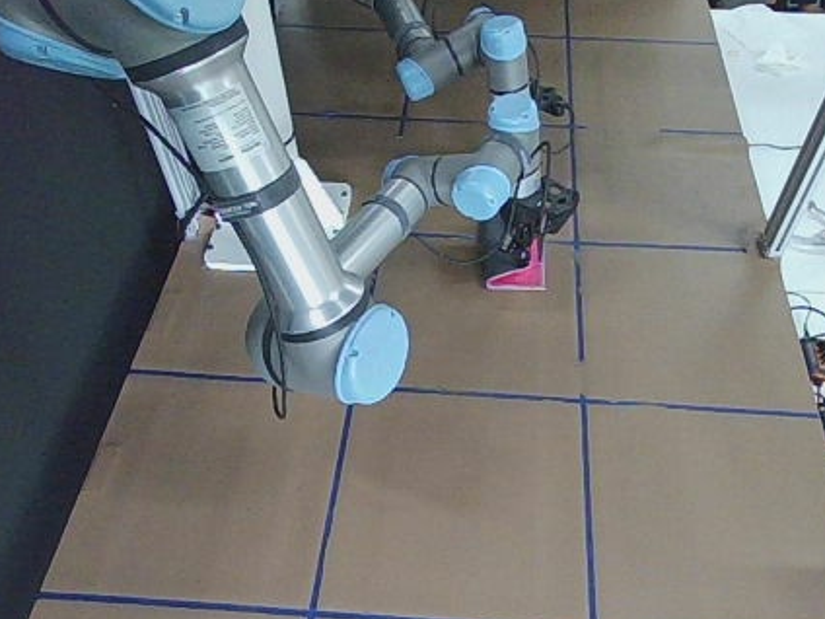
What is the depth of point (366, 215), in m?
1.04
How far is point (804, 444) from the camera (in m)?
1.19
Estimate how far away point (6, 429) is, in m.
1.07
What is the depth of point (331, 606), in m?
1.03
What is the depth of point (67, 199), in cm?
118.5
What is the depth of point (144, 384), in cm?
125.3
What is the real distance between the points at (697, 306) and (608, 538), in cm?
53.1
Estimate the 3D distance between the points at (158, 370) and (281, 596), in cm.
49.4
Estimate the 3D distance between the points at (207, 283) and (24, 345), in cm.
37.6
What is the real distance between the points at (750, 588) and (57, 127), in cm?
126.5
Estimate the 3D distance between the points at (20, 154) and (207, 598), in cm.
69.5
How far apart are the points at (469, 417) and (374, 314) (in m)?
0.45
